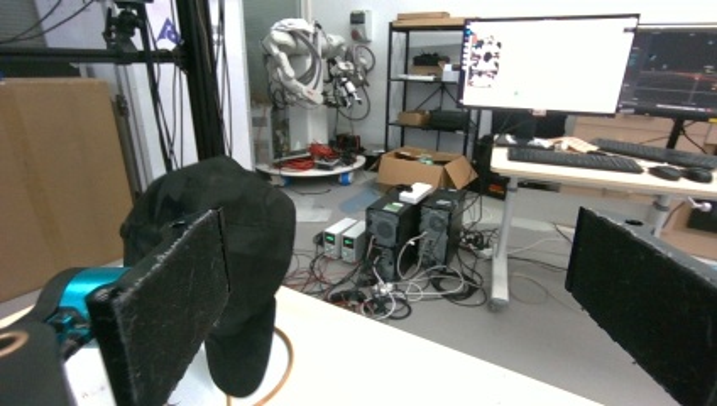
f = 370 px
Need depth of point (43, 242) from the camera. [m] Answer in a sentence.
The depth of point (43, 242) is 1.641 m.
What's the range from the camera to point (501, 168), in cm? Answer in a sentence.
From the viewpoint of this photo, point (501, 168) is 129.6 cm away.
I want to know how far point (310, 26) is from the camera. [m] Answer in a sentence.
Point (310, 26) has a depth from the camera of 2.868 m.
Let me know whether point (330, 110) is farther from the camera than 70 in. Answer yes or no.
yes
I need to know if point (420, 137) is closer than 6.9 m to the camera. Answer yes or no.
yes
